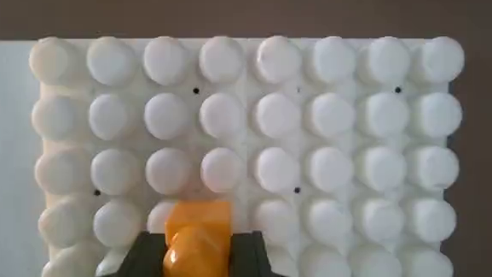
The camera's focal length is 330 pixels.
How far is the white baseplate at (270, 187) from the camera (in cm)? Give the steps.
Actual span: about 23.5 cm
Endpoints: (39, 184), (442, 190)
Span in the image = sqrt((442 - 39)^2 + (190 - 184)^2) = 403 px
Depth = focal length * actual span / span in the image = 330 * 23.5 / 403 = 19.2 cm
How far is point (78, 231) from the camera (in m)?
0.192
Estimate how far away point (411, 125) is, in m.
0.196
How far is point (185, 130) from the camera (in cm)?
19.1
